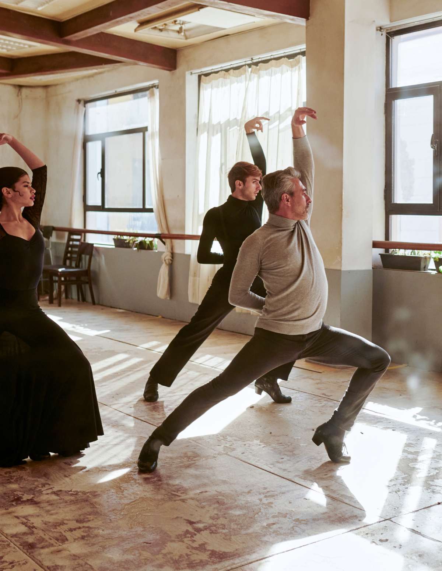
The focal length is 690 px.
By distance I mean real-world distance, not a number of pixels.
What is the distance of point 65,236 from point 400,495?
830 cm

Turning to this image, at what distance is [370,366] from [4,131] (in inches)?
342

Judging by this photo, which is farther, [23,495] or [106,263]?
[106,263]

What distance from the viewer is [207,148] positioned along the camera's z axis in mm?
7492

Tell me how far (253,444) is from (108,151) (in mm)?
6765

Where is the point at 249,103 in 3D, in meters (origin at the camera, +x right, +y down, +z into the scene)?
(0.29, -1.85, 6.96)

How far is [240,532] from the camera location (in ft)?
8.52

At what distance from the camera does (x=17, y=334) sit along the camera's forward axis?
336 cm

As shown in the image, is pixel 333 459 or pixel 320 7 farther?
pixel 320 7

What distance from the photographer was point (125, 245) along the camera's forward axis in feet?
29.9

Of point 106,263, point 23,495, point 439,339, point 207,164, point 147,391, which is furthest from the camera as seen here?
point 106,263

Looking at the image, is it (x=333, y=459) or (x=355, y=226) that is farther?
(x=355, y=226)

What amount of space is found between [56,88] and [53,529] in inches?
352

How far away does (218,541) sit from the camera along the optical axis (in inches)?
99.4

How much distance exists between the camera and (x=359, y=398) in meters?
3.27

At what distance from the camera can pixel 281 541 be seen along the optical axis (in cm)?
252

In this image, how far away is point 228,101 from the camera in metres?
7.27

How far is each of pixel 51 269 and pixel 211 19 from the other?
4212 millimetres

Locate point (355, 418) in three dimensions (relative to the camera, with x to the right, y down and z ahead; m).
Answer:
(0.72, 0.71, 3.67)

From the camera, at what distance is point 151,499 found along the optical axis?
115 inches

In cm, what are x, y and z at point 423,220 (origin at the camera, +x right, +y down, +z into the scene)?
(171, -55, 580)

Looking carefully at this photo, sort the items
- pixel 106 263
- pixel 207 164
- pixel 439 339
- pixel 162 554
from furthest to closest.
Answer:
pixel 106 263 > pixel 207 164 > pixel 439 339 > pixel 162 554

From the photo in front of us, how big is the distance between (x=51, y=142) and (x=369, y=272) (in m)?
6.58
